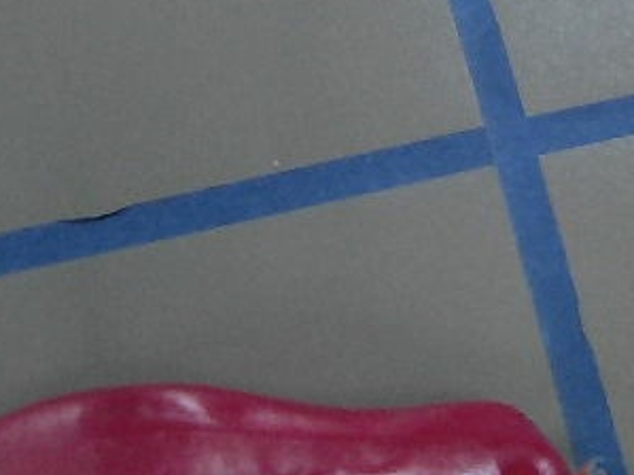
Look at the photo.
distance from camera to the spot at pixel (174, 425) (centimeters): 17.7
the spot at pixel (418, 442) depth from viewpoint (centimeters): 17.7
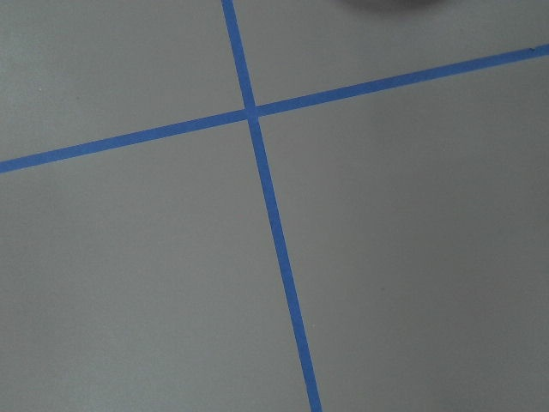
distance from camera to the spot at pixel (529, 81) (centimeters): 36.7
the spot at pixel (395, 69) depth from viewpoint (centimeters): 36.6
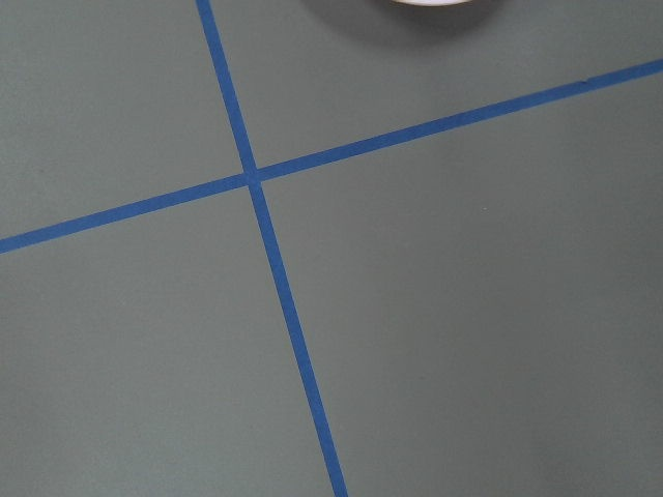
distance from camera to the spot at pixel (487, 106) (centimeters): 37.9
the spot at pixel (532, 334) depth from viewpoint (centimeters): 38.2
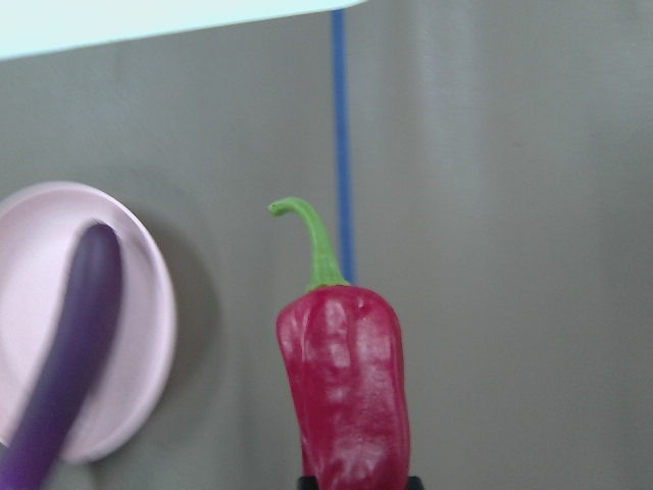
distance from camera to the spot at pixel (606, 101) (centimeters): 31.2
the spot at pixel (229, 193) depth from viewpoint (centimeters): 36.4
